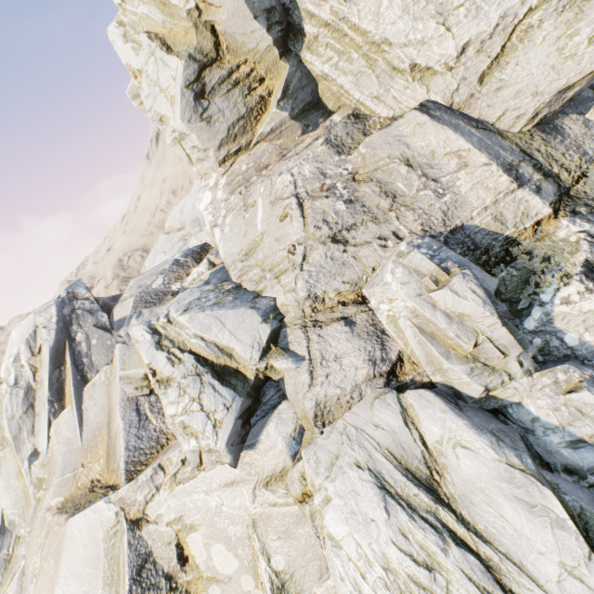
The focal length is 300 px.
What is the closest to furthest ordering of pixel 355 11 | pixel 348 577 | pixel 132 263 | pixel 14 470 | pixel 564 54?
pixel 348 577 → pixel 564 54 → pixel 355 11 → pixel 14 470 → pixel 132 263

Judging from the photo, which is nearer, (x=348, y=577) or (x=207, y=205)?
(x=348, y=577)

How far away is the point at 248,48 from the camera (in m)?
11.3

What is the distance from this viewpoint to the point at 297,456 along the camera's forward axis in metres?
7.92

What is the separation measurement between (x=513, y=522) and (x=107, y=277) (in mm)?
33724

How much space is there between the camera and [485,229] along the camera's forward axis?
8414mm

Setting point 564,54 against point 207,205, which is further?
point 207,205

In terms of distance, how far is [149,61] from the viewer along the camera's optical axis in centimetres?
1300

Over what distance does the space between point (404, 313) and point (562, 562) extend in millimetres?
4855

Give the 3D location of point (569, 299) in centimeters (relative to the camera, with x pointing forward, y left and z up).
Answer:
(696, -638, -5)

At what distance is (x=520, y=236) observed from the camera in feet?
26.5

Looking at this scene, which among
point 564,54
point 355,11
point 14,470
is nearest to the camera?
point 564,54

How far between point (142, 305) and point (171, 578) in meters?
8.97

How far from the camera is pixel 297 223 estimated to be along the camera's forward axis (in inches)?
398

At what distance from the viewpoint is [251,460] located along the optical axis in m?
8.23

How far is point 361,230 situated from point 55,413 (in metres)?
13.3

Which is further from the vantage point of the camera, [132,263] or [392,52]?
[132,263]

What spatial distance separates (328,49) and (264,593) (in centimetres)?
1667

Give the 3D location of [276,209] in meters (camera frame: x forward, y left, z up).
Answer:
(10.87, 0.76, 3.21)

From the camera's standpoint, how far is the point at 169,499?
8516 millimetres

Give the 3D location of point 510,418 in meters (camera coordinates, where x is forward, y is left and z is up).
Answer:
(6.97, -5.00, -2.84)

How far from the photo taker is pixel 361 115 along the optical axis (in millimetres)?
11234

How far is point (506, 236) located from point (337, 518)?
829 cm
